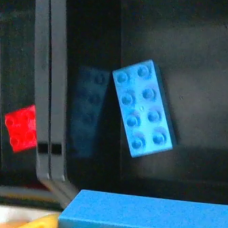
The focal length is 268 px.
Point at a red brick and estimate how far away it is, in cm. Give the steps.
Pixel: (21, 128)
Opposite edges: (18, 109), (29, 149)
Size in pixels = √((29 − 18)² + (149 − 109)²) = 41 px
Real size ≈ 3.5 cm
Distance = focal length × real size ÷ size in pixels = 268 × 3.5 ÷ 41 = 22.9 cm
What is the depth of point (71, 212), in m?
0.083
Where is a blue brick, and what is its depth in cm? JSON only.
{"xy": [159, 219], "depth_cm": 8.0}
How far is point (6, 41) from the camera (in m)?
0.242
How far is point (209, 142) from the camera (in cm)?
19.9
